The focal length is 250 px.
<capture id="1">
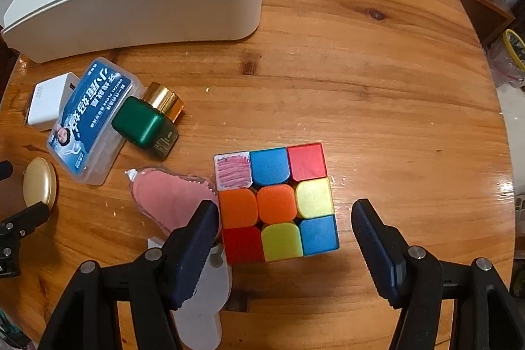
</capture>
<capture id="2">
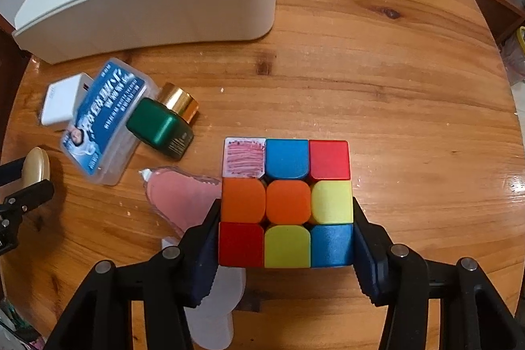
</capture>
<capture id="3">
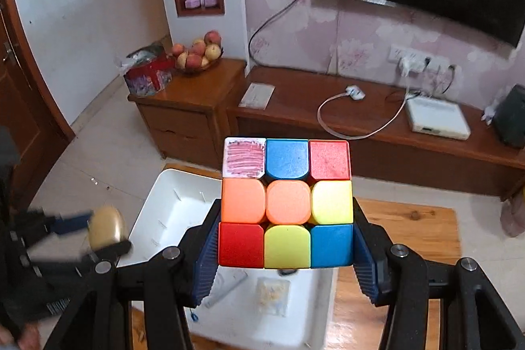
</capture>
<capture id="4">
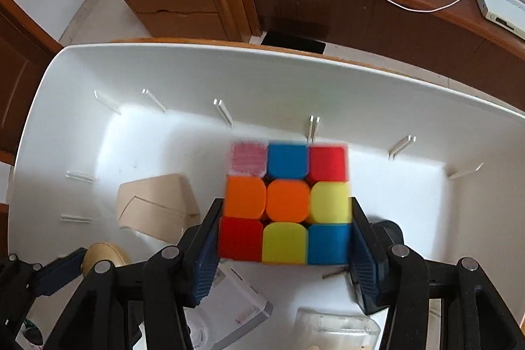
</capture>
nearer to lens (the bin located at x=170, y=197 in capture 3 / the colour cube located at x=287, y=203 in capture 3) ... The colour cube
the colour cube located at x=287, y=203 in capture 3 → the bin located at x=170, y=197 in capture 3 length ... 15.1 inches
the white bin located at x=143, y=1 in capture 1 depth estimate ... 5.0 inches
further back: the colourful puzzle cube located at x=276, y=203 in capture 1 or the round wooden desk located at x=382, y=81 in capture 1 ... The round wooden desk
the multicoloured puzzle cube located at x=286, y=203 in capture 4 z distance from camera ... 4.0 inches
